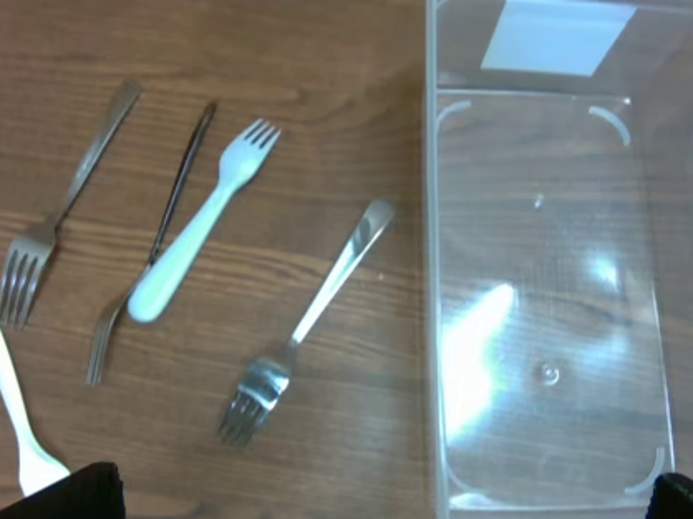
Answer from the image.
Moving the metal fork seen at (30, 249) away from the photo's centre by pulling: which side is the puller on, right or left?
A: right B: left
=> B
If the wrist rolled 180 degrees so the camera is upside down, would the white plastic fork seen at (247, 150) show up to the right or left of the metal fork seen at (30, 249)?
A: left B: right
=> A
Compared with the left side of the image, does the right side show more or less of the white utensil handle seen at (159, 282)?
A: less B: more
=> A
